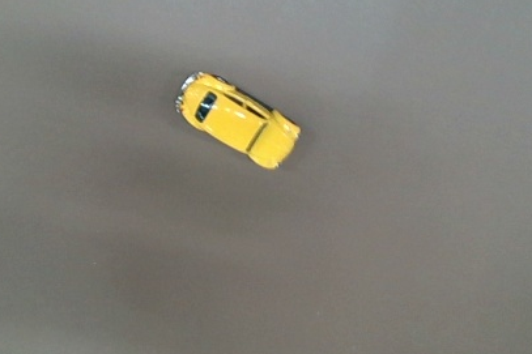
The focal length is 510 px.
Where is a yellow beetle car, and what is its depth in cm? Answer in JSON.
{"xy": [216, 109], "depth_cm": 41.6}
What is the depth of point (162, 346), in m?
0.545
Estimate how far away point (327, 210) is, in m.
0.483
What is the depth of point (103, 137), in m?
0.459
